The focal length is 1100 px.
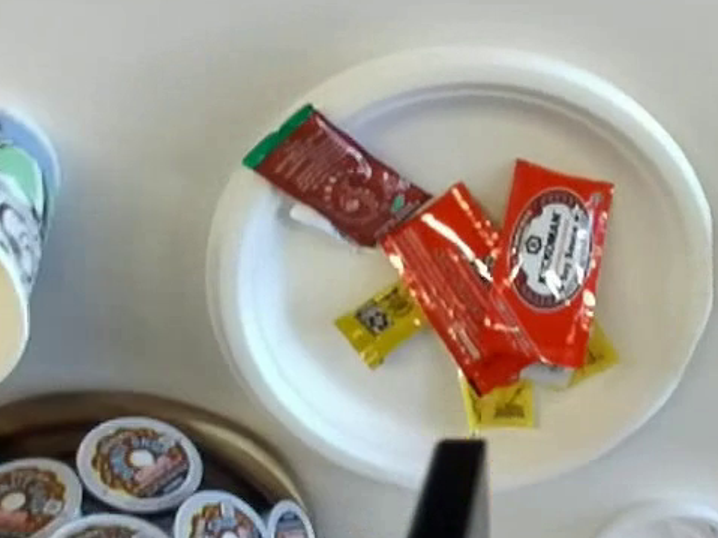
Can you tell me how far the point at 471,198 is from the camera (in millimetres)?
484

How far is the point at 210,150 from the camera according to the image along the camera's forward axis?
48.1 centimetres

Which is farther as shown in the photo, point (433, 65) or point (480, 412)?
point (480, 412)

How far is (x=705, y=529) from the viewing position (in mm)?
574

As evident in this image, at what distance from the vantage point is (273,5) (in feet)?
1.48

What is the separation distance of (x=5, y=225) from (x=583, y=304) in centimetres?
22.9

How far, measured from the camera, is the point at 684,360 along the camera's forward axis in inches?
19.93

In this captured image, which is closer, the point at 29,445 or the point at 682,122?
the point at 682,122

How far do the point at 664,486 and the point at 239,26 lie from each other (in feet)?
1.03

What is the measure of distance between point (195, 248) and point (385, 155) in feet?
0.31

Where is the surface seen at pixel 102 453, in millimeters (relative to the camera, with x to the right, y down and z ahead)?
(-107, 80, 494)

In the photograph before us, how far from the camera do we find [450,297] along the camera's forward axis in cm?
48.8

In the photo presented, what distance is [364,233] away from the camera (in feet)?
1.59

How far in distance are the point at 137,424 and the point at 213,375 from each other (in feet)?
0.14

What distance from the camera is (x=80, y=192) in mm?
491

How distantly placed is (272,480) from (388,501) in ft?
0.22

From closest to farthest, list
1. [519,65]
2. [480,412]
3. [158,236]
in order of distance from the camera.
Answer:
[519,65]
[158,236]
[480,412]

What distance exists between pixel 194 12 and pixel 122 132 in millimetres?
60

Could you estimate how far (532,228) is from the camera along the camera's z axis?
0.48 metres

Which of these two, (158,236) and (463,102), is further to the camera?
(158,236)

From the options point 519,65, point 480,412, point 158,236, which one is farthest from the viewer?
point 480,412

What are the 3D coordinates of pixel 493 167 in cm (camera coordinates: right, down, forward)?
(5.9, -4.4, 47.8)

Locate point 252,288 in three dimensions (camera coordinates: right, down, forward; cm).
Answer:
(-4.4, 0.9, 49.6)
